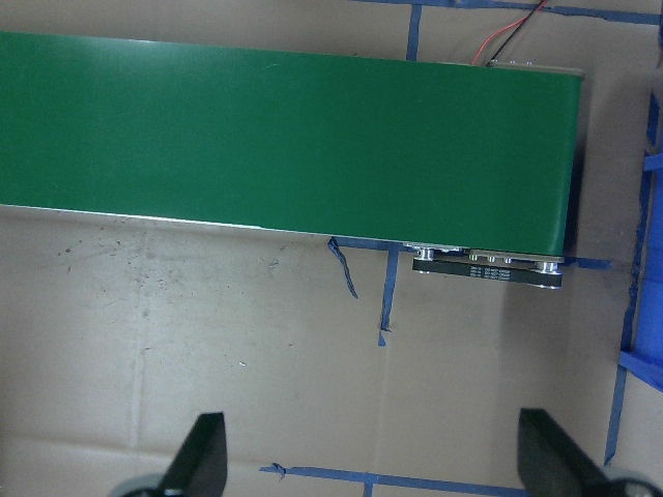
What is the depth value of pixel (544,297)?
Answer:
47.0 cm
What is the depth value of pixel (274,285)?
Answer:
48.1 cm
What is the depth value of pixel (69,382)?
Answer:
49.5 cm
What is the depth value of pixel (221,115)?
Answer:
40.4 cm
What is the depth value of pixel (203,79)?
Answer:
40.3 cm
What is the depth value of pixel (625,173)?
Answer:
46.0 cm
